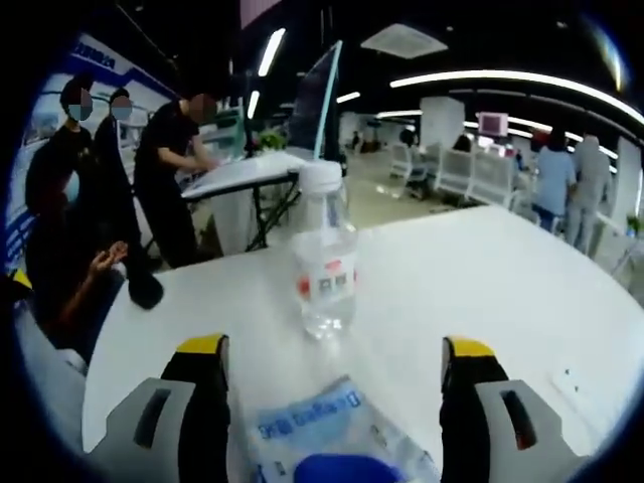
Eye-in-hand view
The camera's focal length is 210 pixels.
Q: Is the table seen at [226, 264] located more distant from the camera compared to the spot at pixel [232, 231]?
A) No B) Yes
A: A
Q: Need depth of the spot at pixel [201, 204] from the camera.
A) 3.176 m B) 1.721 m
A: A
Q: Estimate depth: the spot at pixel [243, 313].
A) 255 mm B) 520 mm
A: A
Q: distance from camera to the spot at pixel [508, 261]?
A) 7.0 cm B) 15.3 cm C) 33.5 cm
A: C
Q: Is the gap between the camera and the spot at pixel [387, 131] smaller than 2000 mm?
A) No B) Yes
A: A
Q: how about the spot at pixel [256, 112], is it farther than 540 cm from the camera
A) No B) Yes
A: A
